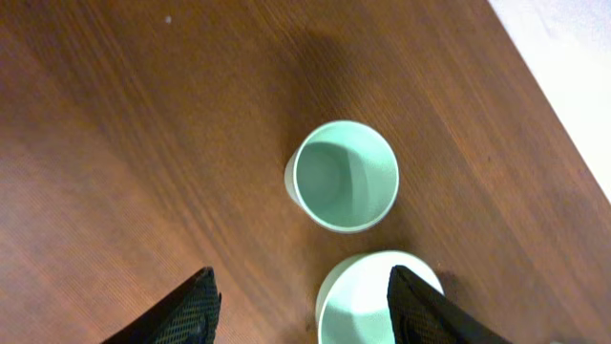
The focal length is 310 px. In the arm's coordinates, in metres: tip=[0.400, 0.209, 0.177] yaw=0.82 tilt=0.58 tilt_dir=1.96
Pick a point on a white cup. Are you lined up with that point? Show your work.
White cup: at (342, 167)
Where the gripper would land: (248, 223)
Offset right in the picture ≈ 0.084 m
Offset up in the picture ≈ 0.052 m
Picture right, in the arm's axes = (cos(yaw), sin(yaw)) = (cos(0.82), sin(0.82)) = (0.682, 0.731)
Picture up, in the arm's axes = (-sin(yaw), cos(yaw)) = (-0.731, 0.682)
Move = offset right · picture right + offset up · picture up = 0.084 · (0.682, 0.731) + 0.052 · (-0.731, 0.682) = (0.019, 0.097) m
Goal = tip + move = (0.400, 0.209) + (0.019, 0.097) = (0.419, 0.306) m
Length of the move = √(0.019² + 0.097²) = 0.099 m
Lined up (within 0.02 m)? 0.099 ≥ 0.02, so no
